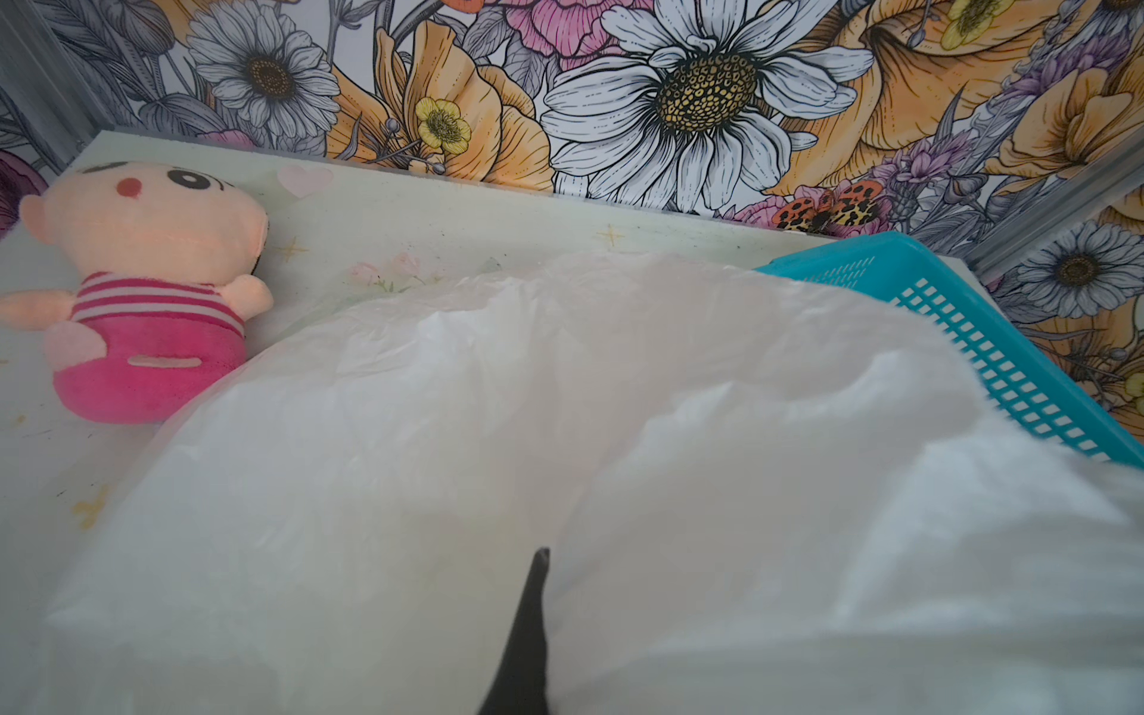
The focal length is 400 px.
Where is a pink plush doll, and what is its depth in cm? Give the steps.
Pixel: (161, 234)
Opposite edges: (110, 422), (165, 166)
Size in pixels = sqrt((165 - 110)**2 + (422 - 166)**2) = 262 px
Real size ~ 16.5 cm
Depth = focal length * real size / size in pixels = 400 * 16.5 / 262 = 25.2 cm
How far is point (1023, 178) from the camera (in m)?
0.548
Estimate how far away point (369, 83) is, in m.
0.409
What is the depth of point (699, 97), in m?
0.439
